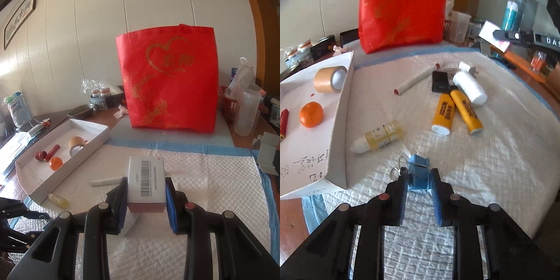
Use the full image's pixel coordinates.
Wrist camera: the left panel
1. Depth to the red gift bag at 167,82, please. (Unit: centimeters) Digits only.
30.4
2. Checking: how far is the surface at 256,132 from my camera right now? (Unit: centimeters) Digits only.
32.7
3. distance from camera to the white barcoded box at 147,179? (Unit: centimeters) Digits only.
10.9
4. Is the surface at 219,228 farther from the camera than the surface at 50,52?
No.
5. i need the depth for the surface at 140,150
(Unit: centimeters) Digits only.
34.3
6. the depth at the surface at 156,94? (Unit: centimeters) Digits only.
33.3
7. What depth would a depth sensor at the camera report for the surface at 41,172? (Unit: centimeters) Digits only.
31.4
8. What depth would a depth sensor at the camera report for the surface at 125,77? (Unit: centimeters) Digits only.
34.2
